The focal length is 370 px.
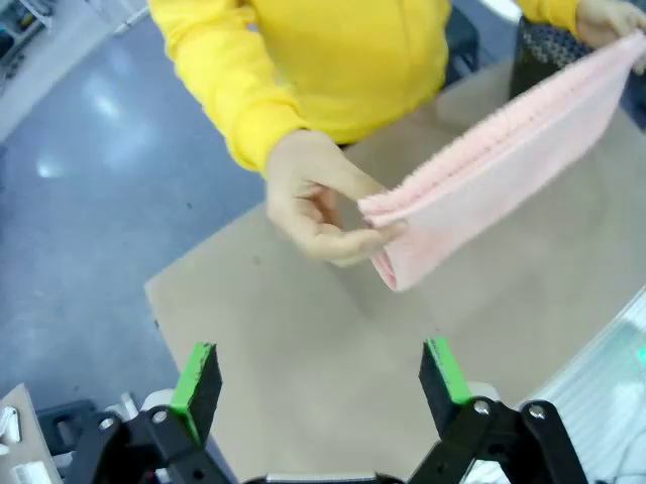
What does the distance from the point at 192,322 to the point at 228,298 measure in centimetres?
9.4

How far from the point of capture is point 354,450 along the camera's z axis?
59.1 cm

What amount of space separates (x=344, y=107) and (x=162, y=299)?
1.784 ft

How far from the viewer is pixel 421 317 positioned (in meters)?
0.629

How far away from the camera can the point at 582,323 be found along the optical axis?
1.854 ft

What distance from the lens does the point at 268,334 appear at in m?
0.670

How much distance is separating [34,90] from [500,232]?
3831mm

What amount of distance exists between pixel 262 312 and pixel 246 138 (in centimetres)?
40.4

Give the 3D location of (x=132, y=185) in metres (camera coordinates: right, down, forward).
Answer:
(-1.079, -0.358, 1.879)

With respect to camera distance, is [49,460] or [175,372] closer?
[49,460]

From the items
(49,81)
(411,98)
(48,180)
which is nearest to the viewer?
(411,98)

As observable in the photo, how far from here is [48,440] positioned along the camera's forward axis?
1.359 m

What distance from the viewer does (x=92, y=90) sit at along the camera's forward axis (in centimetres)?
219.7

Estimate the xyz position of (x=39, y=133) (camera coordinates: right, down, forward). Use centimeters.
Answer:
(-228.2, -92.4, 223.0)

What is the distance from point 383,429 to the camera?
0.592 meters

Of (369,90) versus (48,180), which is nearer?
(369,90)

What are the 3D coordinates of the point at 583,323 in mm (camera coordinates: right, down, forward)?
(500, 144, 564)

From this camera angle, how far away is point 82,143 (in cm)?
206.8

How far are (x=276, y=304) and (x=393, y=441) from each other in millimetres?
335

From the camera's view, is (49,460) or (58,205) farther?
(58,205)

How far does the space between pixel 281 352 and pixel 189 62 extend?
0.509m

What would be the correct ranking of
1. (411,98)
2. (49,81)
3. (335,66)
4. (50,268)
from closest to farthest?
(335,66)
(411,98)
(50,268)
(49,81)

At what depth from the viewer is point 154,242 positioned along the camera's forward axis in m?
1.761
